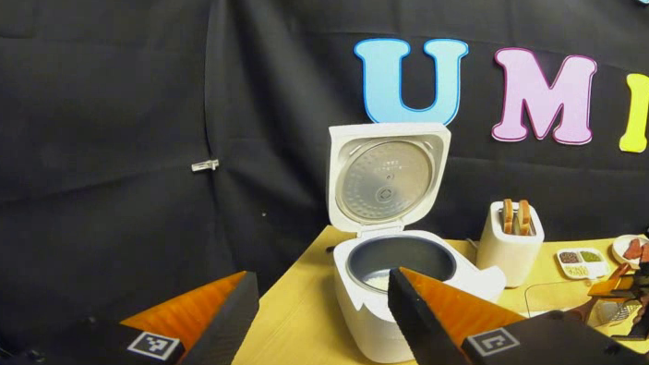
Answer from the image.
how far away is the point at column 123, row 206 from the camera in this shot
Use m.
0.650 m
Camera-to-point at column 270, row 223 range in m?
1.053 m
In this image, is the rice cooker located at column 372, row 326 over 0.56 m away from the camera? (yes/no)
no
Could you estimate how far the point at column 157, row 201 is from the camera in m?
0.759 m
